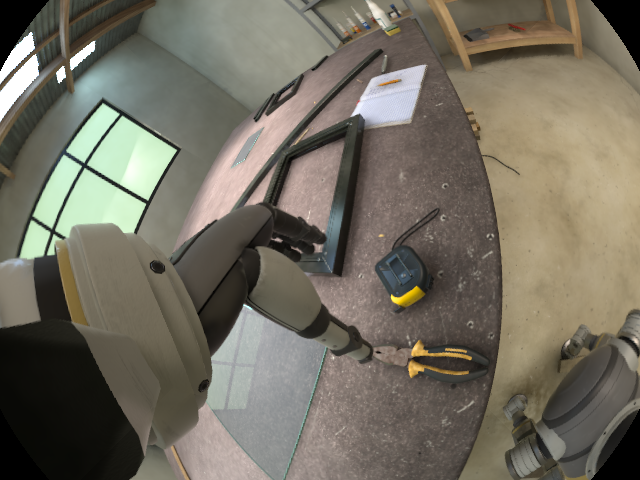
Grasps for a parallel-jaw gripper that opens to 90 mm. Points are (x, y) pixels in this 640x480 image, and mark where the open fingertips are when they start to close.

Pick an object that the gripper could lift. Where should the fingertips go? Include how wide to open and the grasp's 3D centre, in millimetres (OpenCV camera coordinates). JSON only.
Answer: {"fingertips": [[422, 384], [433, 334]], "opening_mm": 62, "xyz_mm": [124, 137, 202]}

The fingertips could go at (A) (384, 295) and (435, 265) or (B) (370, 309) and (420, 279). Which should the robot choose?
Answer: A

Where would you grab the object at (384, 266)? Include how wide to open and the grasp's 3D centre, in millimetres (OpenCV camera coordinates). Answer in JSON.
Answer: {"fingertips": [[383, 295], [433, 260]], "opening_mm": 77, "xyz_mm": [111, 48, 255]}

